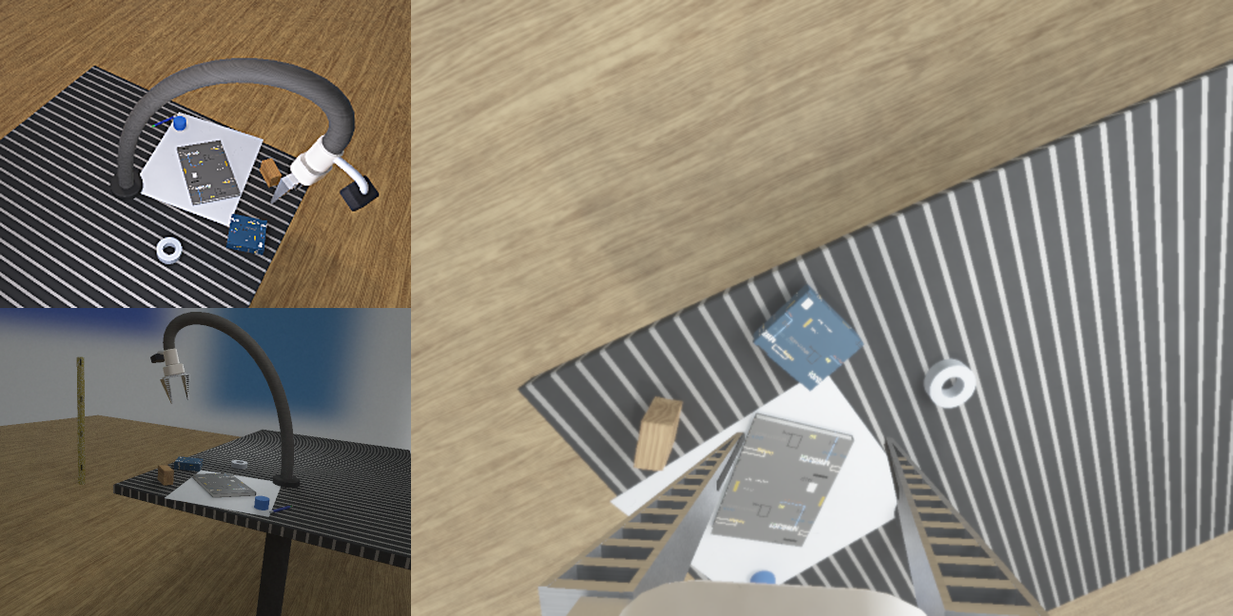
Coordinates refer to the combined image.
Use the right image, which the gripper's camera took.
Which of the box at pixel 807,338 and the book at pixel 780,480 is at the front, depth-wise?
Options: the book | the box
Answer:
the box
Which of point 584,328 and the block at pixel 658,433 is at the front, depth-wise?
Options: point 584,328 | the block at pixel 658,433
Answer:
the block at pixel 658,433
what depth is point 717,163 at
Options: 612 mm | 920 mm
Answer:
920 mm
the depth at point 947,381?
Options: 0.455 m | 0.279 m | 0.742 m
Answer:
0.455 m
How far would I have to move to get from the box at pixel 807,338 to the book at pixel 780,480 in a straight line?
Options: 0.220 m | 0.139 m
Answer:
0.220 m
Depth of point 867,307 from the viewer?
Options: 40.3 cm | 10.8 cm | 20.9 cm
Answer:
40.3 cm
